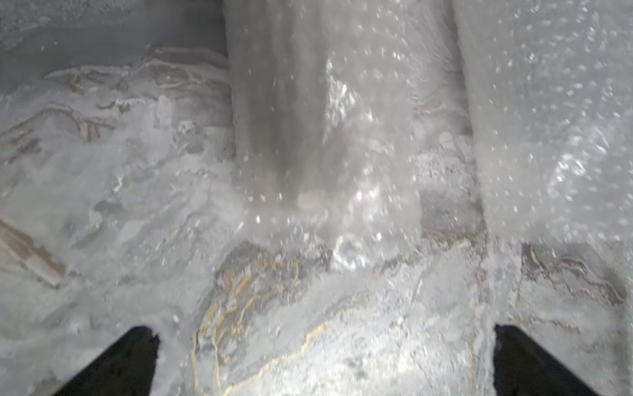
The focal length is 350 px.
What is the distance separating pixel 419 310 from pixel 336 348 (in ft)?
0.22

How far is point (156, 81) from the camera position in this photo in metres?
0.21

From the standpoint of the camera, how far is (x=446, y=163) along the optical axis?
0.857 feet

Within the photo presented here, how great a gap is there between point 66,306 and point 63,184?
6.3 cm

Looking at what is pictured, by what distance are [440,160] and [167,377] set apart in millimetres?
222

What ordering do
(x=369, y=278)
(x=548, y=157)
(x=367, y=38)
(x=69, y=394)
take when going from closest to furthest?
1. (x=69, y=394)
2. (x=367, y=38)
3. (x=548, y=157)
4. (x=369, y=278)

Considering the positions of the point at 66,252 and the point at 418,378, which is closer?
the point at 66,252

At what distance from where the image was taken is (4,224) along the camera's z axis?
0.643 feet

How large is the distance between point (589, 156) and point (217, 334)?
0.786 feet

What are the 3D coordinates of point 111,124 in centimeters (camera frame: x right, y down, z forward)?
(-11.8, -4.0, 20.4)

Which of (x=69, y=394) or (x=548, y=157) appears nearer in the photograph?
(x=69, y=394)

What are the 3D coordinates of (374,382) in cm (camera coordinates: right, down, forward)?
(4.1, 11.7, 25.6)

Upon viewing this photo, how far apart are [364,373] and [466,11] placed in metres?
0.24

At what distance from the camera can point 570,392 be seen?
2.89 inches

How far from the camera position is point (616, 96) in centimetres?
18.8

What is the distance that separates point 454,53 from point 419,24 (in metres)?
0.04

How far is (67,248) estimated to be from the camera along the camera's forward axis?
0.670 ft

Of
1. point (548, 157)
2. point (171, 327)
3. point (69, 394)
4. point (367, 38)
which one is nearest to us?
point (69, 394)

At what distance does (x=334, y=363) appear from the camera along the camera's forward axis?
24.8 centimetres

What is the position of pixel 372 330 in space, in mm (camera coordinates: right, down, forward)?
(40, 84, 254)

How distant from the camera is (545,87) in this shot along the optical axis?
0.20 meters

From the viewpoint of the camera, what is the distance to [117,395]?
0.286ft

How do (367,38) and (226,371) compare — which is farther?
(226,371)
